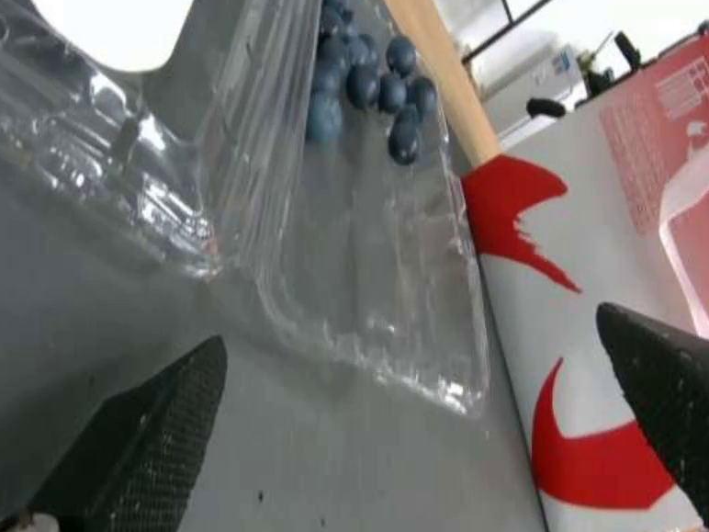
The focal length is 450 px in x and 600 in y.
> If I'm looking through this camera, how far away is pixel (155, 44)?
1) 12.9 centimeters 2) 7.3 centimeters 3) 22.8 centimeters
1
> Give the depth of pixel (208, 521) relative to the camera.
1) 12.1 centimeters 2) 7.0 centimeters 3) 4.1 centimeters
1
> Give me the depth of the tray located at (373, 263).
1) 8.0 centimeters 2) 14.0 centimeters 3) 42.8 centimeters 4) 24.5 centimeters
4
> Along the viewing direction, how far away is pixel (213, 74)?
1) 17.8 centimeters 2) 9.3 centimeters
1
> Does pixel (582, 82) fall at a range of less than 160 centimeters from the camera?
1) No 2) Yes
1
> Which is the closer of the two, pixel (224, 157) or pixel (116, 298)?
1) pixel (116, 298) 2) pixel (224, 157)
1
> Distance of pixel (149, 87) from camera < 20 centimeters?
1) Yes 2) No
1
